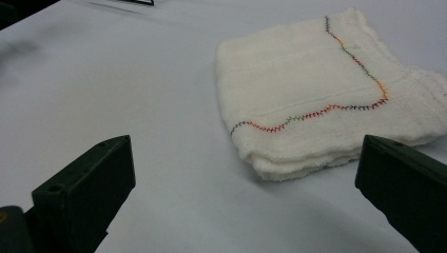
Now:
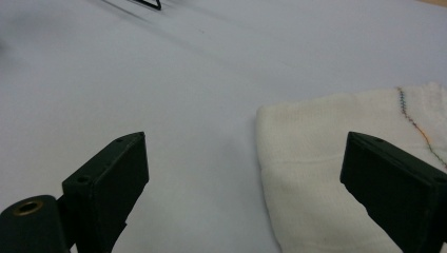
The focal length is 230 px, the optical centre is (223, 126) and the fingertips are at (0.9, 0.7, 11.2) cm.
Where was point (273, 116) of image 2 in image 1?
[225, 47]
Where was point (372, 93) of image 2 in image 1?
[304, 22]
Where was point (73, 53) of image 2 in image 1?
[86, 42]
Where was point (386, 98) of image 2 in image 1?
[315, 24]
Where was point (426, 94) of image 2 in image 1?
[345, 16]
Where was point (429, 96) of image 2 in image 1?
[347, 17]
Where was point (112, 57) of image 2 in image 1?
[115, 40]
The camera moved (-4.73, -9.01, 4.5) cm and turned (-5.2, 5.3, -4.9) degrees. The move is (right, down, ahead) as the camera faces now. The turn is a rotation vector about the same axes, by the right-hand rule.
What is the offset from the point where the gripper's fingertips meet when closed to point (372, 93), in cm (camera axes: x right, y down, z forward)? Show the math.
In image 1: (304, 22)
Lens distortion: small
Without the rotation = (304, 22) rotated by (5.2, -5.3, 4.9) degrees = (293, 6)
Disparity in y = 6 - 93 = -87 px
Pixels from centre = 6 - 126 = -120 px
Depth = (focal length × move down - pixels from centre × move ahead) / disparity = (230 × (-9.01) - (-120) × 4.5) / (-87) = (-2072.3 - (-540)) / (-87) = -1532.3 / (-87) = 17.6 cm
Right of the camera ≈ 11.6 cm
Down from the camera ≈ -2.6 cm
From the fingertips = (right, down, depth) - fingertips = (11.6, -2.6, 17.6) - (0.9, 0.7, 11.2) = (10.7, -3.3, 6.4) cm
Is that point where the fingertips would close? no
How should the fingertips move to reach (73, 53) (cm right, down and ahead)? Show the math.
In image 1: (86, 42)
Lens distortion: small
Without the rotation = (86, 42) rotated by (5.2, -5.3, 4.9) degrees = (58, -3)
Disparity in y = -3 - 53 = -56 px
Pixels from centre = -3 - 126 = -129 px
Depth = (focal length × move down - pixels from centre × move ahead) / disparity = (230 × (-9.01) - (-129) × 4.5) / (-56) = (-2072.3 - (-580.5)) / (-56) = -1491.8 / (-56) = 26.6 cm
Right of the camera ≈ -17.5 cm
Down from the camera ≈ -8.6 cm
From the fingertips = (right, down, depth) - fingertips = (-17.5, -8.6, 26.6) - (0.9, 0.7, 11.2) = (-18.4, -9.3, 15.4) cm
Is that point where the fingertips would close? no
